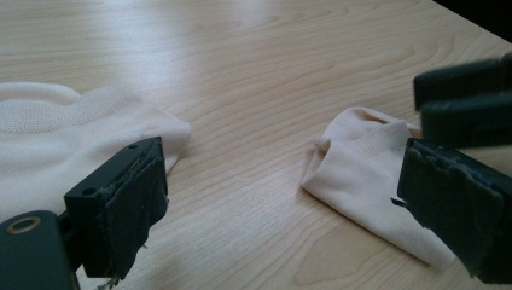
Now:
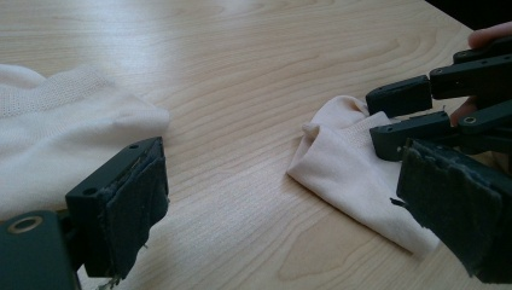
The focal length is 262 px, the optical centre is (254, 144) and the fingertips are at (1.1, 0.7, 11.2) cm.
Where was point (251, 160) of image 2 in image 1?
[268, 169]
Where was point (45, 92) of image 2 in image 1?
[80, 108]
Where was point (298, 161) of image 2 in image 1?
[312, 174]
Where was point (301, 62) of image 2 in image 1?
[316, 72]
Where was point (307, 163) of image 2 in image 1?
[320, 177]
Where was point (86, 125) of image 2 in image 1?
[116, 137]
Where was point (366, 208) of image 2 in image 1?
[381, 219]
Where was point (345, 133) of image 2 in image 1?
[358, 144]
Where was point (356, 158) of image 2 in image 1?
[371, 169]
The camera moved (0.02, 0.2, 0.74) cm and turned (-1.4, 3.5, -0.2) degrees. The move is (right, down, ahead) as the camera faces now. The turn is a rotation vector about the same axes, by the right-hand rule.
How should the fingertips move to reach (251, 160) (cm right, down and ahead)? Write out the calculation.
Match in image 1: (268, 169)
Lens distortion: small
Without the rotation = (268, 169) rotated by (1.4, -3.5, 0.2) degrees = (252, 163)
Shift in y = 163 - 160 = 3 px, too small to triangulate
Depth by eye ≈ 15.0 cm
Right of the camera = (x - centre x) * depth / focal length = (251 - 254) * 15.0 / 262 = -0.2 cm
Down from the camera = (y - centre y) * depth / focal length = (160 - 144) * 15.0 / 262 = 0.9 cm
Offset = (right, down, depth) - fingertips = (-0.2, 0.9, 15.0) - (1.1, 0.7, 11.2) = (-1.3, 0.2, 3.8) cm
If I closed now, would that point be between the fingertips? no
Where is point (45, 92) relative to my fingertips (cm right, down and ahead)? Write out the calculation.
Match in image 1: (80, 108)
Lens distortion: small, but there's too little parallax to triangulate reliably
Depth by eye ≈ 13.0 cm
Right of the camera = (x - centre x) * depth / focal length = (45 - 254) * 13.0 / 262 = -10.4 cm
Down from the camera = (y - centre y) * depth / focal length = (92 - 144) * 13.0 / 262 = -2.6 cm
Offset = (right, down, depth) - fingertips = (-10.4, -2.6, 13.0) - (1.1, 0.7, 11.2) = (-11.5, -3.3, 1.8) cm
If I closed now, would that point be between the fingertips? no
